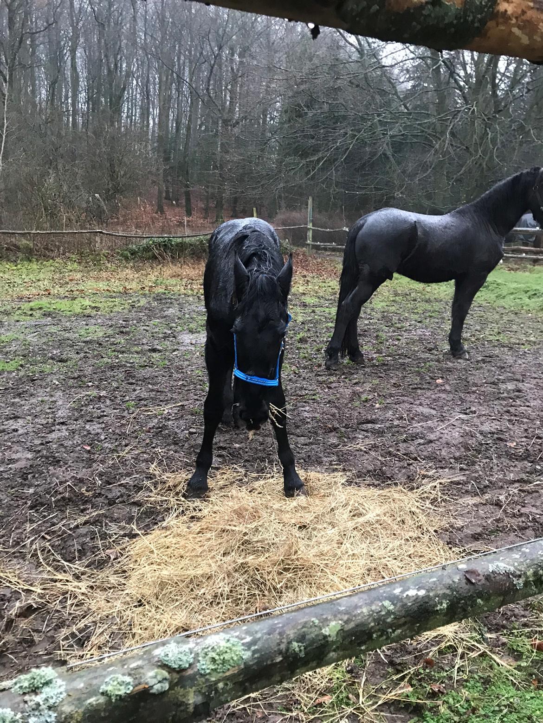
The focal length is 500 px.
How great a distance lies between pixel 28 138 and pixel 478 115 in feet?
50.7

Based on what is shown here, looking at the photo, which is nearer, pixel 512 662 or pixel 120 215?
pixel 512 662

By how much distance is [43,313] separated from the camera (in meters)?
8.76

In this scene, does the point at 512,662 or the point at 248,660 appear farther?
the point at 512,662

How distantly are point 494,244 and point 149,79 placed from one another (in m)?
24.5

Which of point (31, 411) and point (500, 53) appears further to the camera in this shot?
point (31, 411)

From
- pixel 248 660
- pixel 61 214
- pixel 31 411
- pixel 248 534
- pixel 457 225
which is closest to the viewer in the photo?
pixel 248 660

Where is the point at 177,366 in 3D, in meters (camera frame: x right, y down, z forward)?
(-1.16, 0.07, 6.13)

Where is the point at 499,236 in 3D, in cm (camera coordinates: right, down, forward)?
(307, -169, 674)

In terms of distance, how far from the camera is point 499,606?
1423mm

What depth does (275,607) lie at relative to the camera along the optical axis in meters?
2.35

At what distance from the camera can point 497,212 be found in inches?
264

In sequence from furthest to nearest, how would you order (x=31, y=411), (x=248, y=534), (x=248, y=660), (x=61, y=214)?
(x=61, y=214) > (x=31, y=411) > (x=248, y=534) > (x=248, y=660)

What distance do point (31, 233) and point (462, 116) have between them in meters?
13.9

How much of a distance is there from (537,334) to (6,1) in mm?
22460

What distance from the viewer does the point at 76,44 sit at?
2378 cm

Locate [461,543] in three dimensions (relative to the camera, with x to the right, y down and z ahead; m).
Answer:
(1.12, 1.07, 2.94)

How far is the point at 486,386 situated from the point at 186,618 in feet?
15.2

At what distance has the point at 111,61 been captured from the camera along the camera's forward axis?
24875 millimetres

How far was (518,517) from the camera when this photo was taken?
3.24 metres

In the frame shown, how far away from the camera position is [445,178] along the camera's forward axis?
17.7 meters

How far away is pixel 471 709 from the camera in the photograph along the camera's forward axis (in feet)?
6.15

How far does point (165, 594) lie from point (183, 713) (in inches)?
60.6
